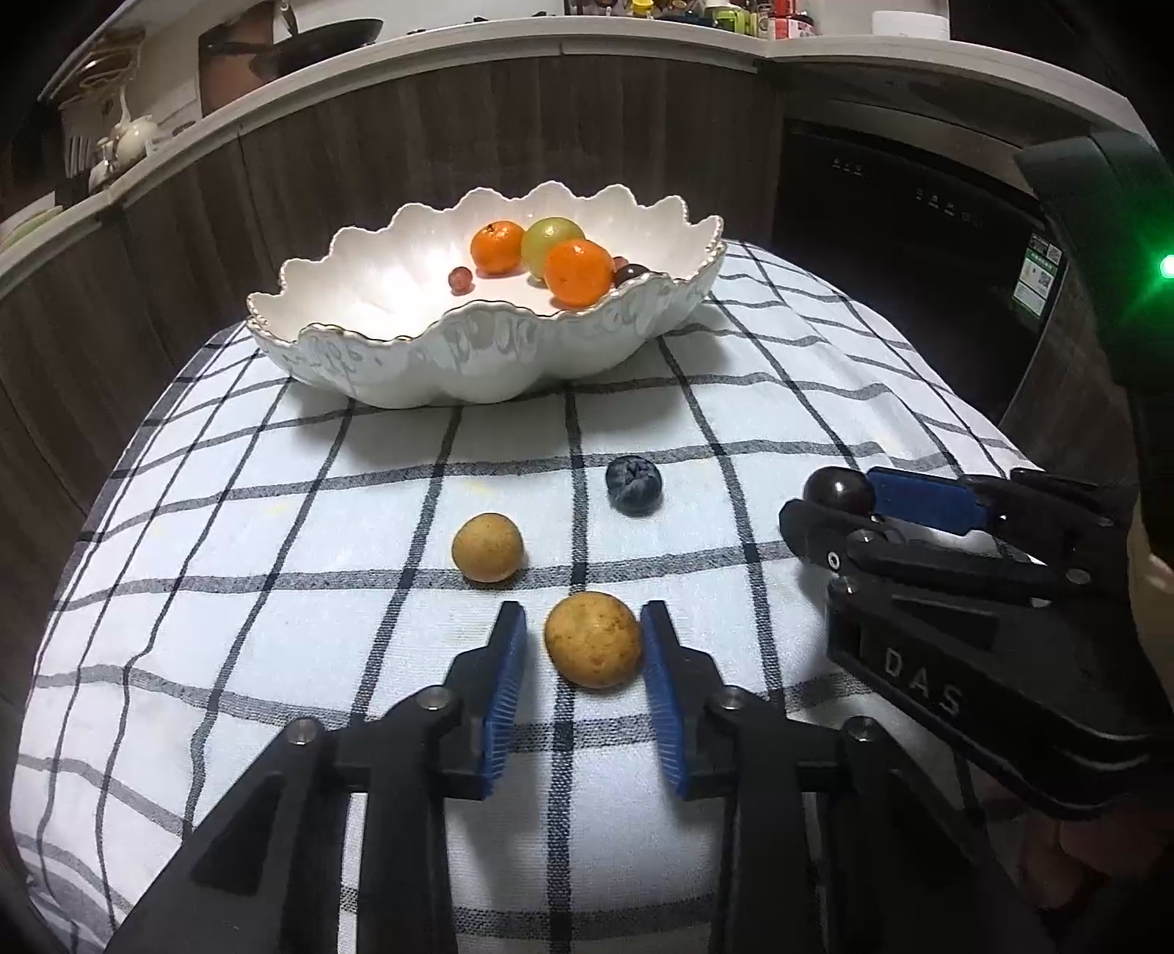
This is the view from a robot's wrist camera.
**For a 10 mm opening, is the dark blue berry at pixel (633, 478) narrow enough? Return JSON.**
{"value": false}

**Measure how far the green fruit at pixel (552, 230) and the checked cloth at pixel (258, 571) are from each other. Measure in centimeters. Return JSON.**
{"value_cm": 27.0}

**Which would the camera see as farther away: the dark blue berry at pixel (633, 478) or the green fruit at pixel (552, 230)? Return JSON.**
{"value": "green fruit"}

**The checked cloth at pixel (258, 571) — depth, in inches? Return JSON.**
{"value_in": 5.9}

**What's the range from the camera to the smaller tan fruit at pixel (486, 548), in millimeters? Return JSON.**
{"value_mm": 136}

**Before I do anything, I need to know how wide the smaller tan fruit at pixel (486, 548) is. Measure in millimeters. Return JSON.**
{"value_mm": 22}

